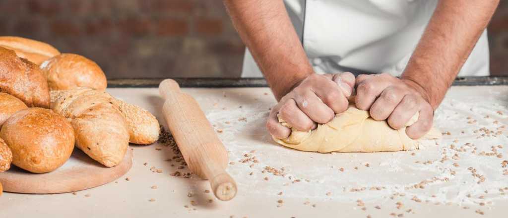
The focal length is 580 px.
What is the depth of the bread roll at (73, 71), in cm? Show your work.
Edges: (43, 71), (103, 71)
Actual size ≈ 14.0 cm
Size in the image = 103 - 43 = 60 px
Distance = focal length * actual size / size in the image = 580 * 14.0 / 60 = 135.3 cm
